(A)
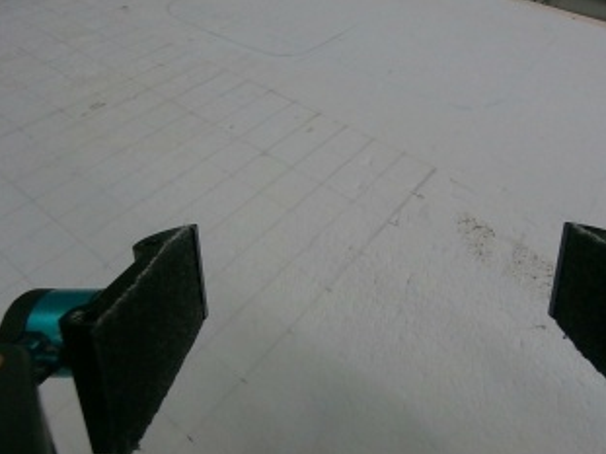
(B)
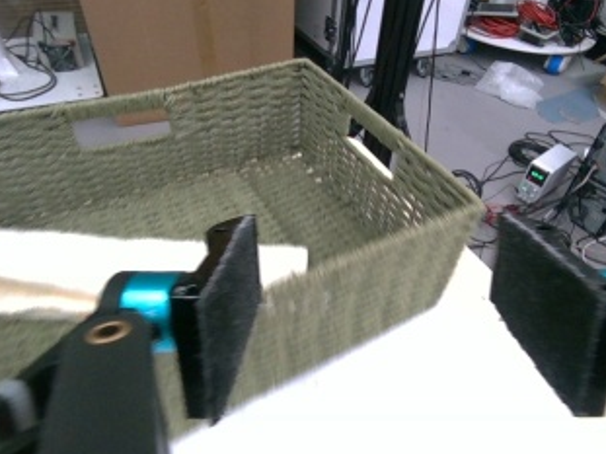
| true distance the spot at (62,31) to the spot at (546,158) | 245.3 cm |
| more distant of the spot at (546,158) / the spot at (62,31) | The spot at (62,31) |
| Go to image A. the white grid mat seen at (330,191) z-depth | 20.8 cm |
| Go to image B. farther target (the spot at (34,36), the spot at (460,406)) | The spot at (34,36) |
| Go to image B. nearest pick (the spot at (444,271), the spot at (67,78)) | The spot at (444,271) |
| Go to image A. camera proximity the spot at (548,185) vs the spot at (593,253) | The spot at (593,253) |
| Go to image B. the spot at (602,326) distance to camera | 6.5 cm |
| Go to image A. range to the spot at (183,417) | 13.9 cm |
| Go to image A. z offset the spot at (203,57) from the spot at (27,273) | 12.1 cm |
